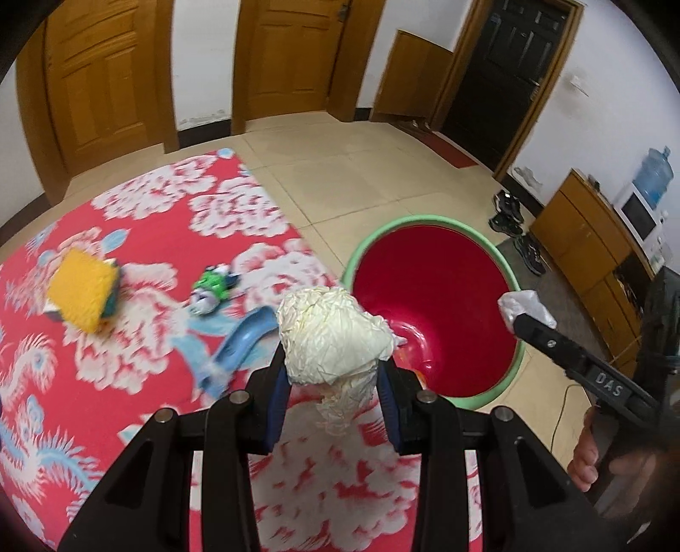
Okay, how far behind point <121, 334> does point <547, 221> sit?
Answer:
about 104 centimeters
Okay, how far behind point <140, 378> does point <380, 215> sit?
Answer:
about 104 centimeters
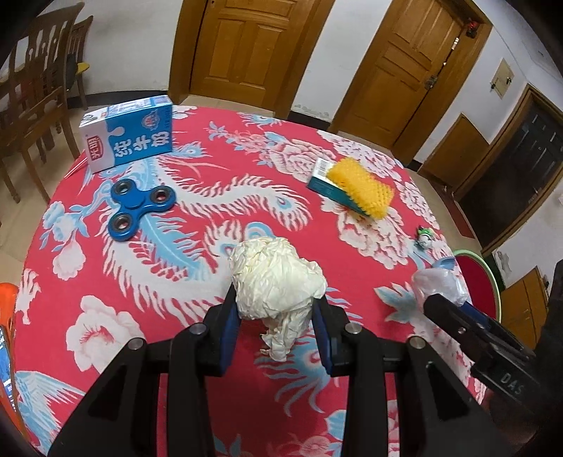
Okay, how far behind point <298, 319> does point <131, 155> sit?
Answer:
about 10 centimeters
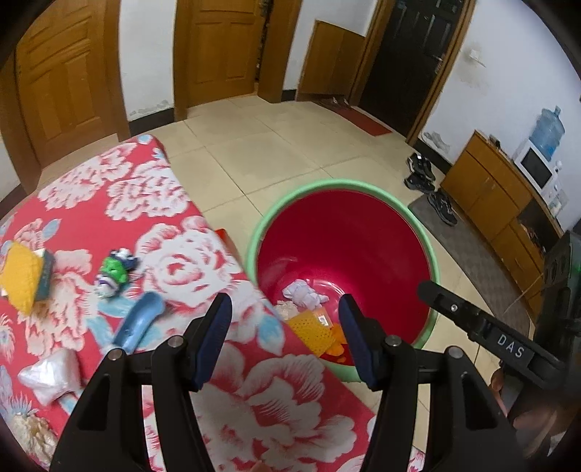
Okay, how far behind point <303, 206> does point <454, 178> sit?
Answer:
about 91 centimeters
